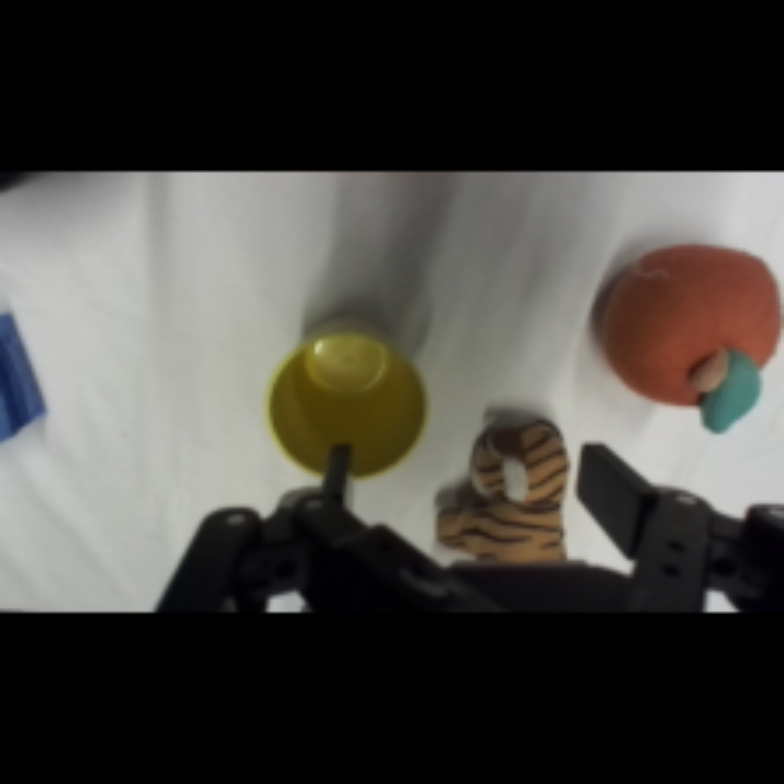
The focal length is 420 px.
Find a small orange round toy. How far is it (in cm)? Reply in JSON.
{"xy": [687, 323], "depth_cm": 21.6}
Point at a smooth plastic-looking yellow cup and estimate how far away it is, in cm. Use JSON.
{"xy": [348, 383], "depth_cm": 28.4}
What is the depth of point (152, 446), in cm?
29.3
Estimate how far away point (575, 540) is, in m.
0.358
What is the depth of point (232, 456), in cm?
30.1
